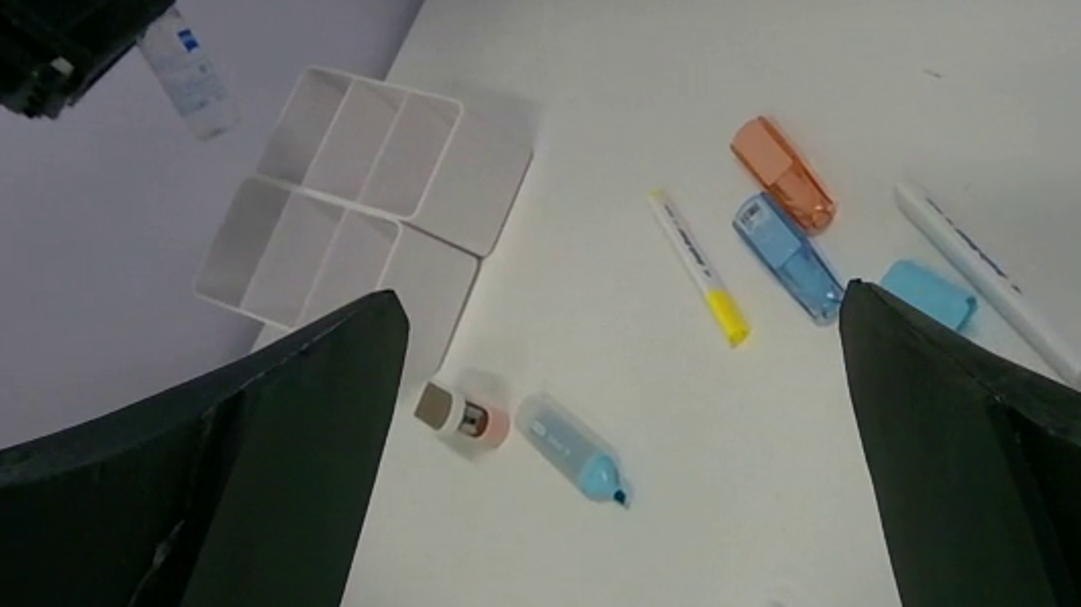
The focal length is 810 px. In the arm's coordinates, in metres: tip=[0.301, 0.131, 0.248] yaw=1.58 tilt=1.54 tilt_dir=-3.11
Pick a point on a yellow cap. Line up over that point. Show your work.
Yellow cap: at (720, 303)
Going straight down, the gripper lands at: (1032, 547)
Gap right in the image ≈ -0.117 m
Gap up in the image ≈ 0.139 m
Image right, in the arm's axes = (cos(yaw), sin(yaw)) = (cos(1.58), sin(1.58)) = (-0.009, 1.000)
Image up, in the arm's axes = (-sin(yaw), cos(yaw)) = (-1.000, -0.009)
Move = gap right × image right + gap up × image up = -0.117 × (-0.009, 1.000) + 0.139 × (-1.000, -0.009) = (-0.138, -0.118) m
Goal = tip + move = (0.301, 0.131) + (-0.138, -0.118) = (0.163, 0.013) m
Length of the move = √((-0.138)² + (-0.118)²) = 0.182 m
Already lined up (within 0.02 m)? 0.182 ≥ 0.02, so no
